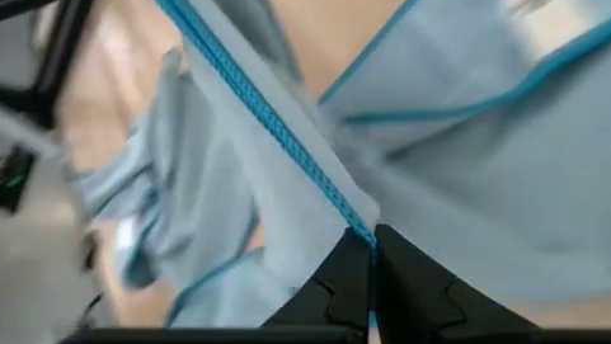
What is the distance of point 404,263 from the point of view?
80 mm

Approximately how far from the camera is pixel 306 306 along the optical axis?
0.064 m

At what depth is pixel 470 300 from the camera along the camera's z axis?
0.064m

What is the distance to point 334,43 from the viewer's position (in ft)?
0.840

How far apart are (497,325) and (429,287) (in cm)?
1.4

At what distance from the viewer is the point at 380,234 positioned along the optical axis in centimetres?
9.7

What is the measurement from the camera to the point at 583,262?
0.568ft

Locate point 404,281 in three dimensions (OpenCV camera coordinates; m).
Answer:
(0.018, 0.020, 0.073)

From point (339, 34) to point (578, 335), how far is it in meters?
0.241

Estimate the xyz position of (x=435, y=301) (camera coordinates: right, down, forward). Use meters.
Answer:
(0.021, 0.021, 0.064)

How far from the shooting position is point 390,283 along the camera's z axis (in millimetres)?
80

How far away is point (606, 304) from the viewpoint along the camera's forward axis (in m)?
0.167

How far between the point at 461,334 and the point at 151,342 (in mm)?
39

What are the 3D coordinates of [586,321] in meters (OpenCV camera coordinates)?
(0.123, 0.066, 0.171)

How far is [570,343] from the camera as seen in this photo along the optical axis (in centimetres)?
3.3
